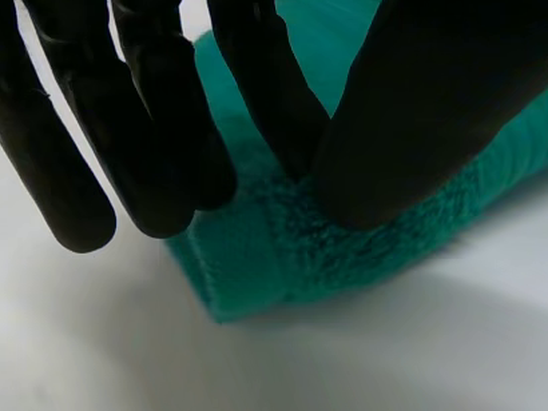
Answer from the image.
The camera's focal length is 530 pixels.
### Work out which of point [492, 274] and point [111, 298] is closer to the camera. Answer in a sentence.
Of point [111, 298] and point [492, 274], the one nearer the lens is point [492, 274].

### Tell me the distance from the viewpoint to point [276, 107]. (Unit: inches) Answer in a sentence.
The depth of point [276, 107] is 5.9 inches.

### Distance of point [373, 338] from the lens in inches? Answer in a sentence.
The distance between the lens and point [373, 338] is 5.4 inches.

### i need the depth for point [408, 352]
(Unit: inches) Answer in a sentence.
Judging by eye, point [408, 352] is 5.2 inches from the camera.

### Q: distance between point [408, 352] and point [384, 403] in inches? Answer in a sentence.
The 3D distance between point [408, 352] and point [384, 403] comes to 0.6 inches.

### what is distance of point [384, 403] to the camera
(Unit: inches) Answer in a sentence.
The camera is separated from point [384, 403] by 4.9 inches.

